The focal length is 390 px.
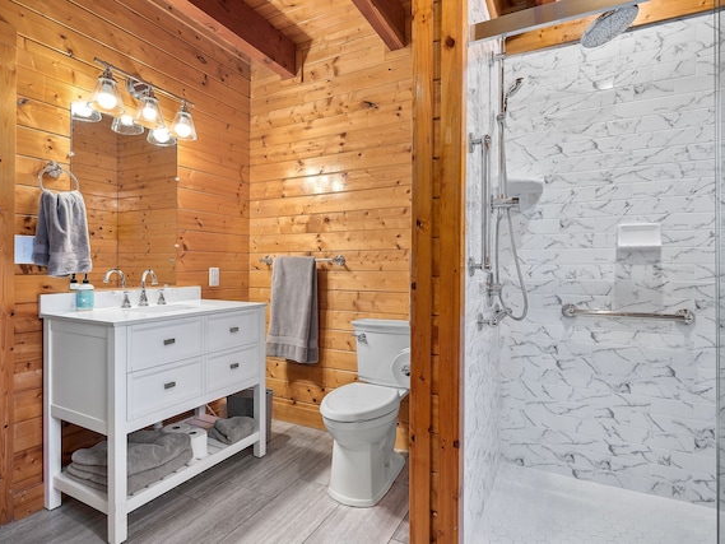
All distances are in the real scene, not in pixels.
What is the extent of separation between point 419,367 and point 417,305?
20 centimetres

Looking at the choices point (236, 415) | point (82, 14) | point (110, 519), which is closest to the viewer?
point (110, 519)

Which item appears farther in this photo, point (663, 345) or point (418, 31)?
point (663, 345)

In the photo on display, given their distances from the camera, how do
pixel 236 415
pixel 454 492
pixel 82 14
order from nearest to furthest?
pixel 454 492 → pixel 82 14 → pixel 236 415

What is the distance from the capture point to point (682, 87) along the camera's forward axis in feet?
6.42

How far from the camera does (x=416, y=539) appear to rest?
1.27 meters

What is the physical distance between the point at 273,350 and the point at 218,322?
703 millimetres

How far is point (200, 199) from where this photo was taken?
8.59 ft

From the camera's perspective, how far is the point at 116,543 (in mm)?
1532

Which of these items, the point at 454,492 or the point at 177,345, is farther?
the point at 177,345

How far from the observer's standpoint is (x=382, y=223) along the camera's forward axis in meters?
2.51

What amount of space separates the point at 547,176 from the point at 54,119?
2.55 meters

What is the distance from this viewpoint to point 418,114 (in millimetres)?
1290

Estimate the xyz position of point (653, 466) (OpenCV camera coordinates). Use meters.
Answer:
(1.45, 0.98, 2.02)

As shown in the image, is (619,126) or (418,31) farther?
(619,126)

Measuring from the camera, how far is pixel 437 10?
1.27 meters

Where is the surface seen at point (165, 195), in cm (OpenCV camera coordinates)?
(-124, -48, 241)

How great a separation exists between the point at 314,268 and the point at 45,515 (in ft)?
5.96

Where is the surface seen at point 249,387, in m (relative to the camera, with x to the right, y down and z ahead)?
(-0.67, 0.68, 2.28)

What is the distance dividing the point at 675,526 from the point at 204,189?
3105 millimetres

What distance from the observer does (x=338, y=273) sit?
2.66m

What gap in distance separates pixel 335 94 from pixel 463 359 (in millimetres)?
2075

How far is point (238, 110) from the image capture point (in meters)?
2.91
